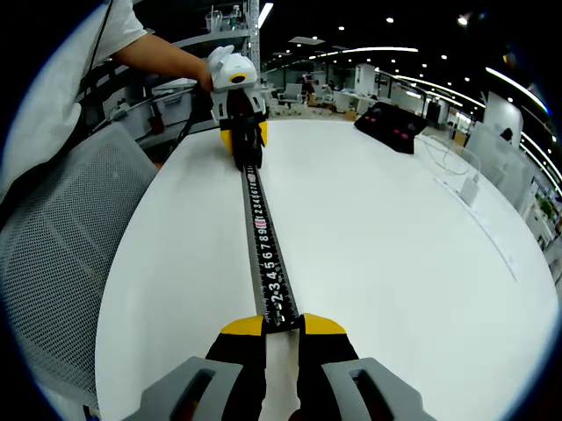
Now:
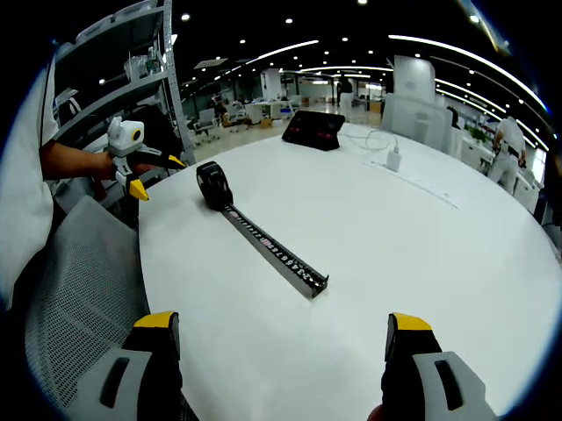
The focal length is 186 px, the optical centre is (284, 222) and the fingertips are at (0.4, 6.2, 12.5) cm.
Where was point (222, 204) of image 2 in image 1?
[246, 163]
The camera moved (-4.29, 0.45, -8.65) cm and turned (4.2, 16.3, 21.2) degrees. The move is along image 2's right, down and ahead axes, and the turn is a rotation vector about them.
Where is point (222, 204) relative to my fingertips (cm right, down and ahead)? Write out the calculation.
Match in image 1: (246, 163)
Lens distortion: small
Corrected for the turn = (246, 163) rotated by (-4.2, -16.3, -21.2) degrees = (169, 201)
Disparity in x = 169 − 222 = -53 px
Pixels from centre = 169 − 284 = -115 px
Depth = (focal length × move right − pixels from centre × move ahead) ÷ disparity = (186 × (-4.29) − (-115) × (-8.65)) ÷ (-53) = (-797.94 − 994.75) ÷ (-53) = -1792.69 ÷ (-53) = 33.8 cm
Right of the camera ≈ -11.6 cm
Down from the camera ≈ -3.3 cm
Offset = (right, down, depth) − fingertips = (-11.6, -3.3, 33.8) − (0.4, 6.2, 12.5) = (-12.0, -9.5, 21.3) cm
Is that point where the fingertips would close? no
